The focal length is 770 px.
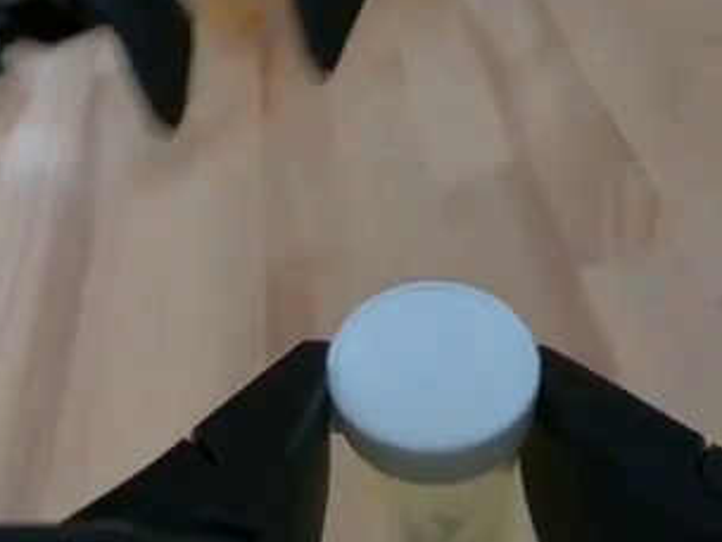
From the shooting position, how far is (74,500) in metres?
0.337

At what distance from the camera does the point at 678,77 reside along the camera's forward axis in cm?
38.5

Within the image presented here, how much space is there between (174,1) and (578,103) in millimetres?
234

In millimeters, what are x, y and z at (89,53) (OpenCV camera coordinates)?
(-220, -176, 620)

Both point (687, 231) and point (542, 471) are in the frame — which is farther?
point (687, 231)

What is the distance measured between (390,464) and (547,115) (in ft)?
1.103

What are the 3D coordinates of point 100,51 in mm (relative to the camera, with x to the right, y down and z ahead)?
(-209, -177, 617)

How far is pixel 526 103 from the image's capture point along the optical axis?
0.409 metres

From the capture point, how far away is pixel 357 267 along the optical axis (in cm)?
37.1

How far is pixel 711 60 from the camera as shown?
386mm

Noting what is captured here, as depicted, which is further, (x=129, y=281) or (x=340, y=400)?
(x=129, y=281)

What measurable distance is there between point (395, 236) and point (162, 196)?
0.162 metres

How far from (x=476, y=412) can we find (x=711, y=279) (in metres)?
0.251

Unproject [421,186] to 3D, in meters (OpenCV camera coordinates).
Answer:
(0.031, -0.043, 0.394)

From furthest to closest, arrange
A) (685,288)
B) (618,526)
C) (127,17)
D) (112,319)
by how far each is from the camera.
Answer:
1. (112,319)
2. (685,288)
3. (127,17)
4. (618,526)

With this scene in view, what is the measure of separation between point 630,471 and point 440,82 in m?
0.395

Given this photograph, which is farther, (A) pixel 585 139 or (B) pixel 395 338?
(A) pixel 585 139

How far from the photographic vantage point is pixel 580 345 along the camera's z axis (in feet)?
1.004

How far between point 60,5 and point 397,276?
181 millimetres

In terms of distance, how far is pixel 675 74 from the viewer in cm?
38.6

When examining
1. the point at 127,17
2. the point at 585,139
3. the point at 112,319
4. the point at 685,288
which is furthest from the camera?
the point at 112,319

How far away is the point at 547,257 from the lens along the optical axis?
0.339 m

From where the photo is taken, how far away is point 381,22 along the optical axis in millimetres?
508
